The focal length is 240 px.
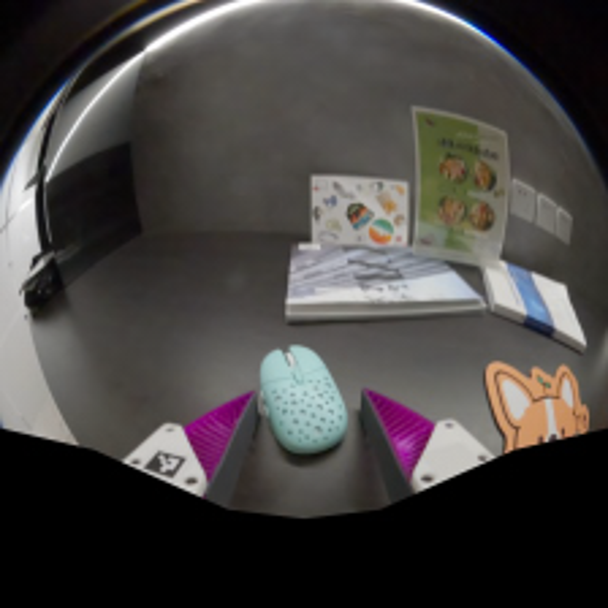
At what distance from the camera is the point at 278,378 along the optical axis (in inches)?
7.06

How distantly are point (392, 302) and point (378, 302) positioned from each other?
19 mm

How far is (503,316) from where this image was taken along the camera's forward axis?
279 millimetres

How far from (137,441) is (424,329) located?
0.34m

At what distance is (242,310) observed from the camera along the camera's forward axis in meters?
0.32

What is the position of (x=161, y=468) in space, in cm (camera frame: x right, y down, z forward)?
(-5.5, 6.4, 6.1)

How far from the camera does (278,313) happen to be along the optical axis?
30.9cm

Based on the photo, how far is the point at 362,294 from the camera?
315 millimetres

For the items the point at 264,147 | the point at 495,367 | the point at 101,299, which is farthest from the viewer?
the point at 264,147

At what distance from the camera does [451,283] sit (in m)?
0.34

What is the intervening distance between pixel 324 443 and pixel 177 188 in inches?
29.88

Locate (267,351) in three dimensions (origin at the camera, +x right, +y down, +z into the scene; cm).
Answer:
(-4.0, 5.2, 25.2)

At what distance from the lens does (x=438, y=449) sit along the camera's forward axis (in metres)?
0.07

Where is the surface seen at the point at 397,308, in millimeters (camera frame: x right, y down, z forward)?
(121, 6, 292)

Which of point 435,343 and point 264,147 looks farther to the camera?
point 264,147

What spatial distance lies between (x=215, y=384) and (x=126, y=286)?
0.36 m

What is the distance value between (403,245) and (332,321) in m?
0.29

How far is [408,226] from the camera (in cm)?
48.3

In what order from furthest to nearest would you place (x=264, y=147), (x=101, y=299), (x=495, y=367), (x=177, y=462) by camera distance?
(x=264, y=147), (x=101, y=299), (x=495, y=367), (x=177, y=462)

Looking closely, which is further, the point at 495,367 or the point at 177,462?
the point at 495,367

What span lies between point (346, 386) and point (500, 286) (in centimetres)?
34.8

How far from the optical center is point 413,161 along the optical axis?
40.3 centimetres

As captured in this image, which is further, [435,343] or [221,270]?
[221,270]
